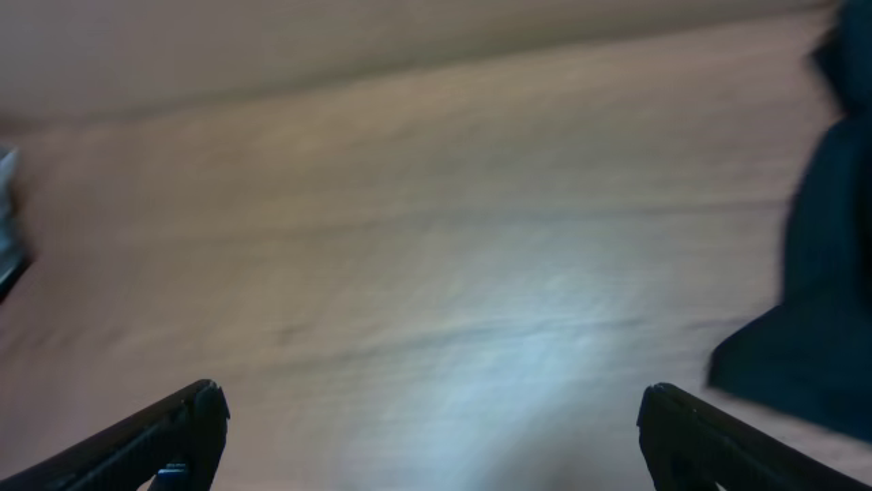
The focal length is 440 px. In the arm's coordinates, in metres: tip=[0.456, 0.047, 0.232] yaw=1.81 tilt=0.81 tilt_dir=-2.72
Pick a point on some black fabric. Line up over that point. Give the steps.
Black fabric: at (792, 363)
Spot straight below the gripper: (496, 412)
Error right in the picture ≈ 0.187 m
Error up in the picture ≈ 0.028 m
Picture right, in the arm's axes = (cos(yaw), sin(yaw)) = (cos(1.81), sin(1.81)) = (-0.237, 0.972)
Picture up, in the arm's axes = (-sin(yaw), cos(yaw)) = (-0.972, -0.237)
Move = error right × picture right + error up × picture up = 0.187 × (-0.237, 0.972) + 0.028 × (-0.972, -0.237) = (-0.072, 0.175) m
Target = tip + move = (0.456, 0.047) + (-0.072, 0.175) = (0.384, 0.222) m
Length of the move = √((-0.072)² + 0.175²) = 0.189 m
Already lined up (within 0.02 m)? 0.189 ≥ 0.02, so no
